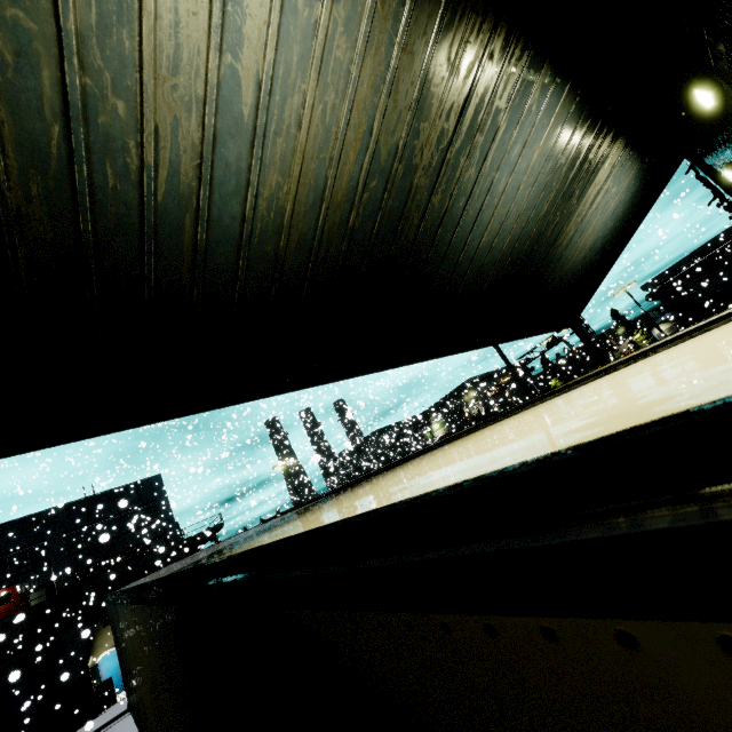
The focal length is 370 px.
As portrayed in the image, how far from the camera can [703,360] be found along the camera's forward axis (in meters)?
1.05

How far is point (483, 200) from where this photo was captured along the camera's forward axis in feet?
21.0

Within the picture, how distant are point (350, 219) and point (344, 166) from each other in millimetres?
652

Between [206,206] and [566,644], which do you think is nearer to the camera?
[566,644]

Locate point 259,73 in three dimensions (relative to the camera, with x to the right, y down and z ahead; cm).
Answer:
(-96, -262, 328)

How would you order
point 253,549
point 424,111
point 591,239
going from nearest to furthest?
point 253,549 < point 424,111 < point 591,239

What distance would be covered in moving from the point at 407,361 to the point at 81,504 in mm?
37282

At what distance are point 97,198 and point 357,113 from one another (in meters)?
2.75

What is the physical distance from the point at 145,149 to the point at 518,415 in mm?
3802

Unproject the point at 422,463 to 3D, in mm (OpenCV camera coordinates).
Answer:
(383, 661, 2475)

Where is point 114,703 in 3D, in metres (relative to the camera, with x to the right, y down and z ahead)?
(-14.93, 20.10, 21.77)

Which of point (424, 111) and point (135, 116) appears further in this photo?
point (424, 111)

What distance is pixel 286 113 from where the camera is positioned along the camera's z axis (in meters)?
3.61

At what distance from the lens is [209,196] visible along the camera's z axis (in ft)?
11.8

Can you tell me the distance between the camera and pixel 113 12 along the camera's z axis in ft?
8.34

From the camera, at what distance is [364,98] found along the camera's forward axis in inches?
158

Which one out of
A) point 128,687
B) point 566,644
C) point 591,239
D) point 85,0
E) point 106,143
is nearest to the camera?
point 566,644

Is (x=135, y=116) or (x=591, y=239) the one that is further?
(x=591, y=239)

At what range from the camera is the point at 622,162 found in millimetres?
9070

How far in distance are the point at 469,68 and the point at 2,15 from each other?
15.0 ft

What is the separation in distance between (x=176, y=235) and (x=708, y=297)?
6258 centimetres

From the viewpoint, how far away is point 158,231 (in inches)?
138

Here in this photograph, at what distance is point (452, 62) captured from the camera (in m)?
4.45
